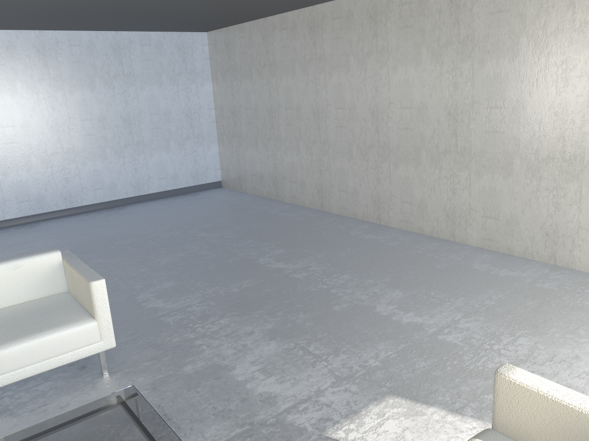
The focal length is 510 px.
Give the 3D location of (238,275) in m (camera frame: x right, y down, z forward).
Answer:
(-0.50, 0.49, 4.54)

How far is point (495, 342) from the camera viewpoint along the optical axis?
314cm

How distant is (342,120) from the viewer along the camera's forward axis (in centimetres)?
602

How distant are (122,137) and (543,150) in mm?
5710

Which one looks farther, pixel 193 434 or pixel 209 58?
pixel 209 58

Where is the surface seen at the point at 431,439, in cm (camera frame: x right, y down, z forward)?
(63, 101, 234)

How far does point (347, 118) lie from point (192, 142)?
3217 mm

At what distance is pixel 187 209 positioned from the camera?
7.22 m

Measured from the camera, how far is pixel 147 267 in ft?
16.0

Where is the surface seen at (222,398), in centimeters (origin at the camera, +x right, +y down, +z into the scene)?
(-39, 96, 275)

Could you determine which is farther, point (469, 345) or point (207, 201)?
point (207, 201)

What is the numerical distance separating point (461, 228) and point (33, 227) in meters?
5.40

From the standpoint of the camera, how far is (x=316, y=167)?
6.59 metres

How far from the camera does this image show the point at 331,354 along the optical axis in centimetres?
313

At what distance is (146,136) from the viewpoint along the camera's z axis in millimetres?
7754

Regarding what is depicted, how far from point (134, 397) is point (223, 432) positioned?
465 millimetres

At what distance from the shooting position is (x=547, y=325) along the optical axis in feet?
10.9

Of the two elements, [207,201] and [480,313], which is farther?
[207,201]

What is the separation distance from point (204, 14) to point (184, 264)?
3.19 meters

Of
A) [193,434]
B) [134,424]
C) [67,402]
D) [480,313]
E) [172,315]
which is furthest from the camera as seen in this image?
[172,315]

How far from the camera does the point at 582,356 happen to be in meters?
2.93

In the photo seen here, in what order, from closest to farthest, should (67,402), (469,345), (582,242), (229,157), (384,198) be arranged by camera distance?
(67,402) < (469,345) < (582,242) < (384,198) < (229,157)

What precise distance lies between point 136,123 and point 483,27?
514 cm
